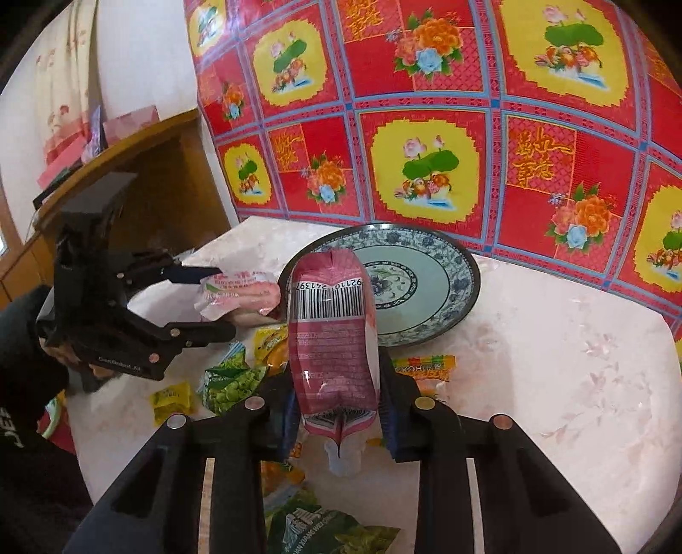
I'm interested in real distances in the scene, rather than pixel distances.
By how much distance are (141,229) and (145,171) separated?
0.193 metres

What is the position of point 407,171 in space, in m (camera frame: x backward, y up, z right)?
(-0.244, 0.116, 0.067)

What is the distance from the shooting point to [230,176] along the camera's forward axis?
0.412 meters

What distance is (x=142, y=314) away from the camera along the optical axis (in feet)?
0.854

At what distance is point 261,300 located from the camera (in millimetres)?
195

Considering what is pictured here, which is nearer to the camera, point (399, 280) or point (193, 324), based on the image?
point (193, 324)

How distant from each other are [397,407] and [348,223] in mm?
285

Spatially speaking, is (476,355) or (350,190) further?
(350,190)

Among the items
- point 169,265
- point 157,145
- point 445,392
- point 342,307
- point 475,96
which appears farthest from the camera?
point 157,145

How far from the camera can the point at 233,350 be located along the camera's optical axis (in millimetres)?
163

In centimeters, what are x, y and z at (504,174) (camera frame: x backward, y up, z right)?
(-18.6, 9.9, 14.5)

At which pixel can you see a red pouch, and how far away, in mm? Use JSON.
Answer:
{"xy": [333, 333], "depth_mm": 87}

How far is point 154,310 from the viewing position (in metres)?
0.260

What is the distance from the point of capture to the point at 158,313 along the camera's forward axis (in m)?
0.256

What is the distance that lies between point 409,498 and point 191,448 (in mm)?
107

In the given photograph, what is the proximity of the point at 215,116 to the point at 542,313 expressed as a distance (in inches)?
20.31

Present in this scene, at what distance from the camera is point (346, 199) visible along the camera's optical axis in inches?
12.24

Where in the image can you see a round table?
[576,384]

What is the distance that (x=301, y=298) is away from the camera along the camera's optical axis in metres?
0.091
